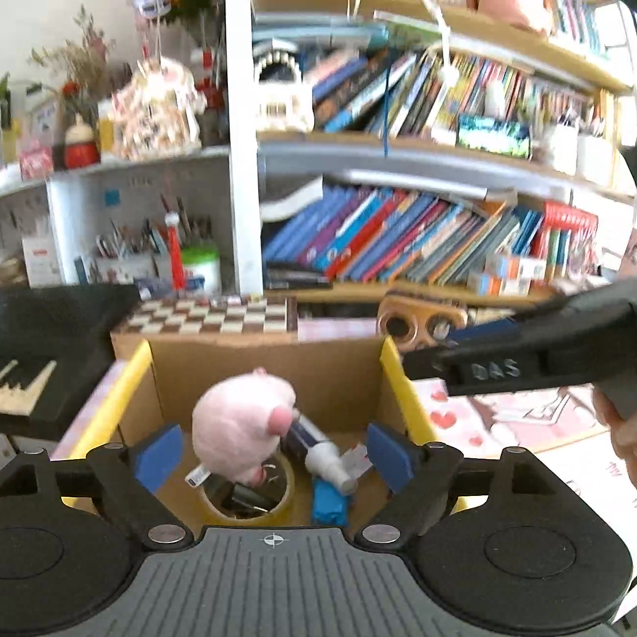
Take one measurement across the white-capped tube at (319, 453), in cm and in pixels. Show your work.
Actual size ≈ 3.3 cm
Edges: (305, 468), (331, 441)
Size in pixels = sqrt((331 - 305)^2 + (468 - 441)^2) = 37 px
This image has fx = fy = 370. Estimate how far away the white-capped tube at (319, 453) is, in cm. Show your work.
Depth = focal length * actual size / size in pixels = 370 * 3.3 / 37 = 33.0 cm
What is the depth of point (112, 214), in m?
0.841
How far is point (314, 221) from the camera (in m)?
0.665
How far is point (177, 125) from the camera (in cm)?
49.6
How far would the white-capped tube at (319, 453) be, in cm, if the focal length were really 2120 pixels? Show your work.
Depth = focal length * actual size / size in pixels = 2120 * 3.3 / 37 = 189.1 cm
